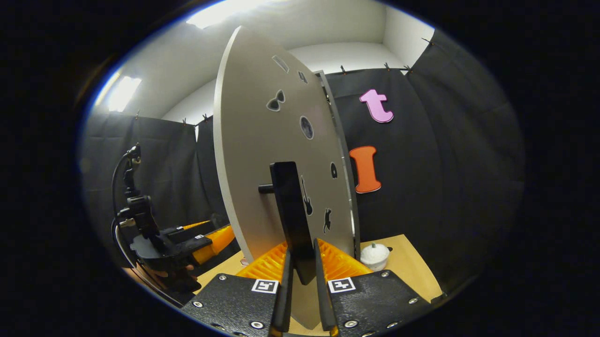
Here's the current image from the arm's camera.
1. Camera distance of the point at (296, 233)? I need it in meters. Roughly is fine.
Looks like 0.12m.
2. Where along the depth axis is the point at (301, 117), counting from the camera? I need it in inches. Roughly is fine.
The camera is 9in from the point at (301, 117).
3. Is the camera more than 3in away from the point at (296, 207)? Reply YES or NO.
YES
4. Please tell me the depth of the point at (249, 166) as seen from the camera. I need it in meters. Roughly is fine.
That's 0.12m.
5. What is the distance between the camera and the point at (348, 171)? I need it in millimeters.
It's roughly 372mm from the lens.
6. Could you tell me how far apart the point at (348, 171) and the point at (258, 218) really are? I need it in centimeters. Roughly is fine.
About 30cm.
